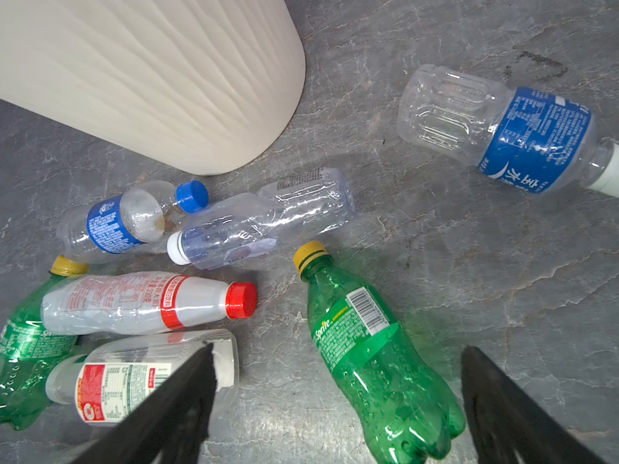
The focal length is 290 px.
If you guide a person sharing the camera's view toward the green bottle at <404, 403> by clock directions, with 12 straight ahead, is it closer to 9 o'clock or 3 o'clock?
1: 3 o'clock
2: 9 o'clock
1
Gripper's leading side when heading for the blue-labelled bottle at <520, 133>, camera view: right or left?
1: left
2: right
2
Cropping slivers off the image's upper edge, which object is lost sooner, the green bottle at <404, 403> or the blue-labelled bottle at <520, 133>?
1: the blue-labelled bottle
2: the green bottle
1
